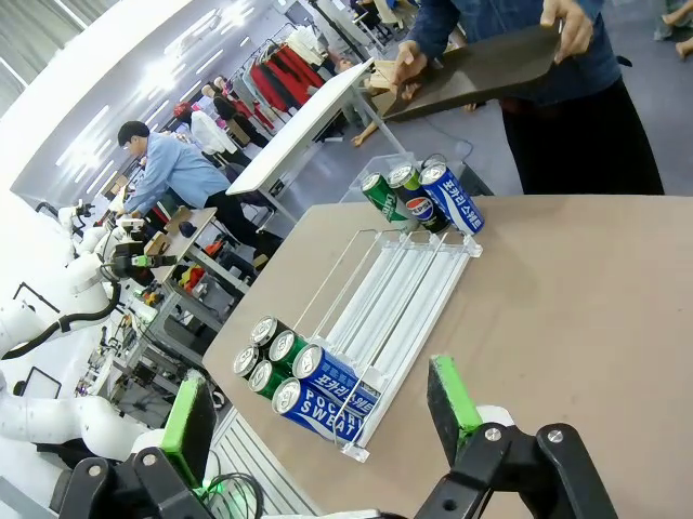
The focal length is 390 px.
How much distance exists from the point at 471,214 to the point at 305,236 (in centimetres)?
58.3

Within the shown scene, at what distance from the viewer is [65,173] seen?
11.787 feet

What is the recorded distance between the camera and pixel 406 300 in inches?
25.78

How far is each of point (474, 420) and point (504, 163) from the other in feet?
7.54

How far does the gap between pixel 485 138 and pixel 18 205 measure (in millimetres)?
4001

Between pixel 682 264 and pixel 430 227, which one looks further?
pixel 430 227

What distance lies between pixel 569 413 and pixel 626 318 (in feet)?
0.43

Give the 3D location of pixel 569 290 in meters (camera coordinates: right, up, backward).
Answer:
(0.288, -0.030, -0.458)

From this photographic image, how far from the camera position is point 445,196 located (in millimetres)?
603

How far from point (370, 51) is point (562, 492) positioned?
182.05 inches

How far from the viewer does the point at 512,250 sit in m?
0.57

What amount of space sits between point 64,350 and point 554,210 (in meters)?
3.08

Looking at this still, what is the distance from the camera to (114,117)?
3.70 m

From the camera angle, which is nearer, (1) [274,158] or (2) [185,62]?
(1) [274,158]

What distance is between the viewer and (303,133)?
2.00 metres

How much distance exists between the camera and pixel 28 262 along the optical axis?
265.1 centimetres

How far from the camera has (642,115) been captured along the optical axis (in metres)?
1.58

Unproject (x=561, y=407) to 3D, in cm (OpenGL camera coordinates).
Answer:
(23.7, -15.5, -37.5)

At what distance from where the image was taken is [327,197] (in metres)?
3.50

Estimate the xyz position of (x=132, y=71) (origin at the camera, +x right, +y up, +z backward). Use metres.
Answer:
(-2.406, 2.199, -3.595)

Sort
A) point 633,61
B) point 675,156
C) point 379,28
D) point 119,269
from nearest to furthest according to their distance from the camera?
point 119,269 → point 675,156 → point 633,61 → point 379,28

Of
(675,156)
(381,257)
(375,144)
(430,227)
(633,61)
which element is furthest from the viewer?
(375,144)

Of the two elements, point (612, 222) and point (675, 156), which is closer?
point (612, 222)
